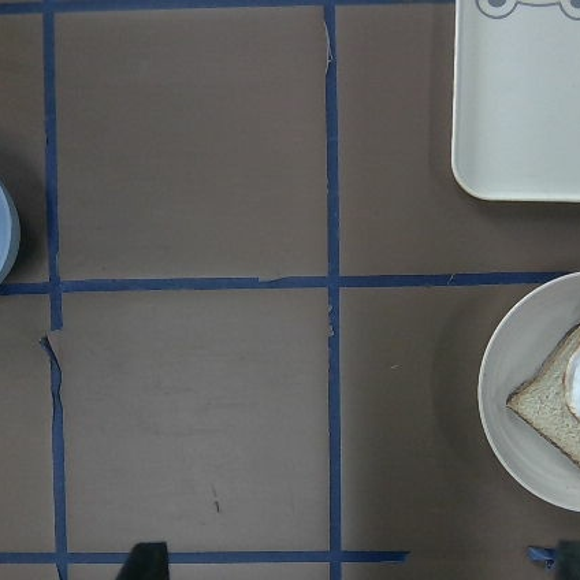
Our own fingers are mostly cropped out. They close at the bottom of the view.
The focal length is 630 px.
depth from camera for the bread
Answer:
~20.5 inches
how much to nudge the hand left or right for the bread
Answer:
right by 6.9 inches
